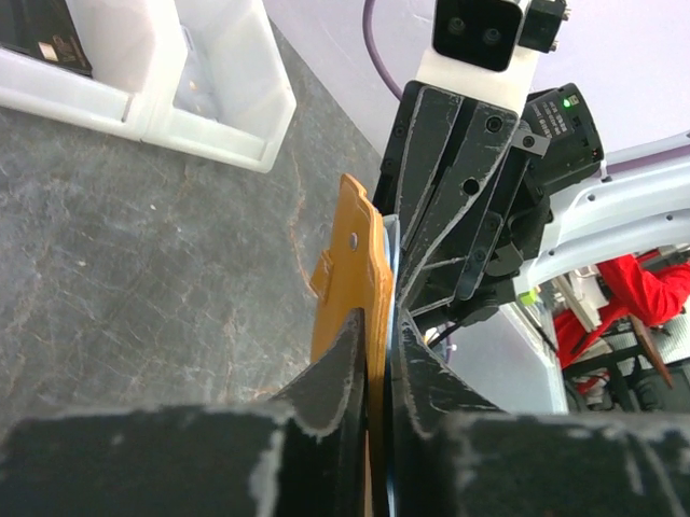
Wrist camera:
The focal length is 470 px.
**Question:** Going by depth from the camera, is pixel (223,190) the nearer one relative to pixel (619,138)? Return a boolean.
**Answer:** true

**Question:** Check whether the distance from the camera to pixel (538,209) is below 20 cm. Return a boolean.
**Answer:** false

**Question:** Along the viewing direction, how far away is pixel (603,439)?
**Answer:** 3.1 cm

